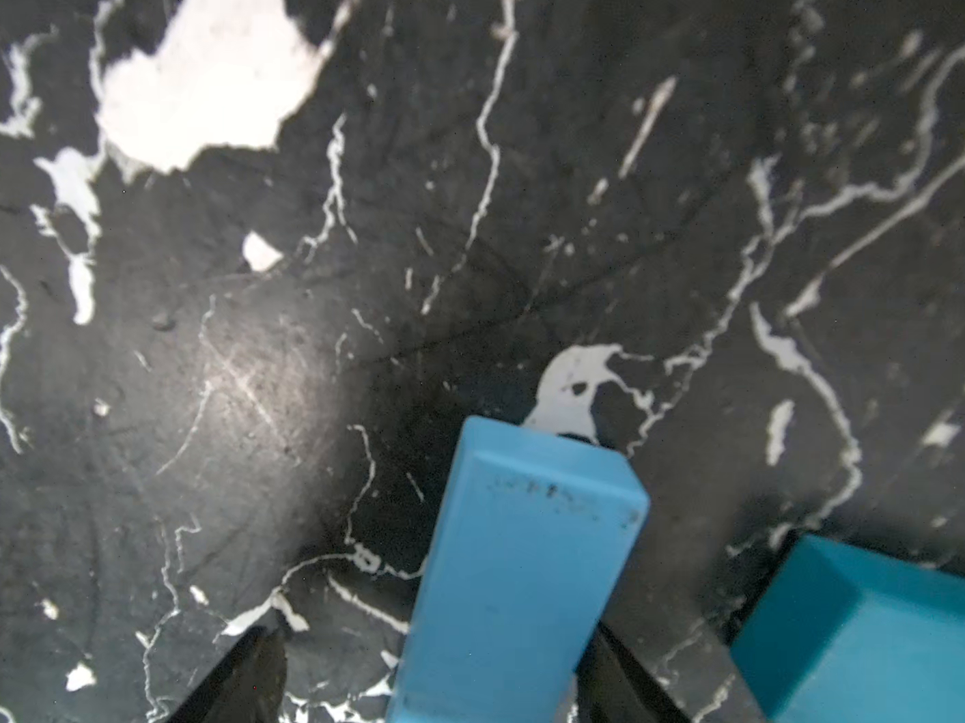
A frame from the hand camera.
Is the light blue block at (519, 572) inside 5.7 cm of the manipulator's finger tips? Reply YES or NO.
YES
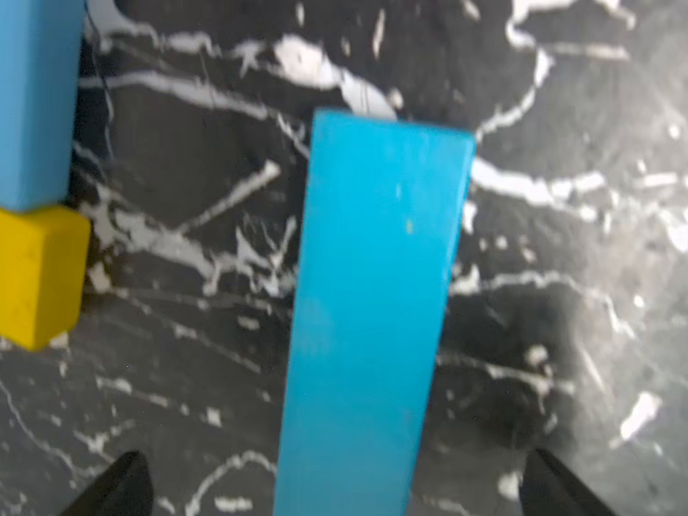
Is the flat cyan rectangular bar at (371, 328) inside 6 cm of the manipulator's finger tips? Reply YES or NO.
YES
